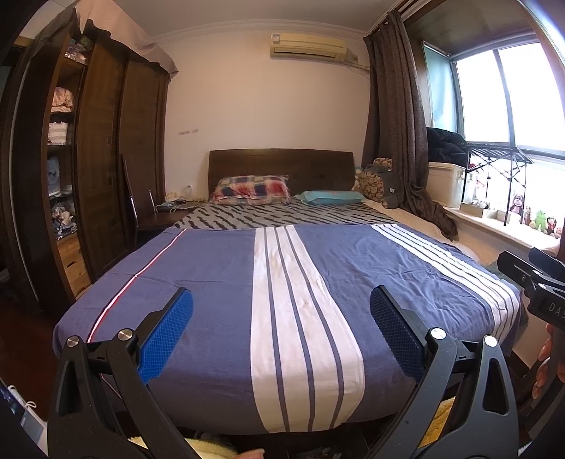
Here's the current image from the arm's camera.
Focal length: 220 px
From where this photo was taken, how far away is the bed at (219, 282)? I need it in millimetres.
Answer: 593
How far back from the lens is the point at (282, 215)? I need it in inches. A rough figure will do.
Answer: 56
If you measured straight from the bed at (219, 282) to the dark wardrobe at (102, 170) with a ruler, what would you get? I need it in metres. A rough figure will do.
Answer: 1.36
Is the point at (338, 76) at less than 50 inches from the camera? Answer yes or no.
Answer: No.
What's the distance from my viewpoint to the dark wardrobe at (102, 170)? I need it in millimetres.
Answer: 1124
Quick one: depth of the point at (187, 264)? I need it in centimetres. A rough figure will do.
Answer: 70
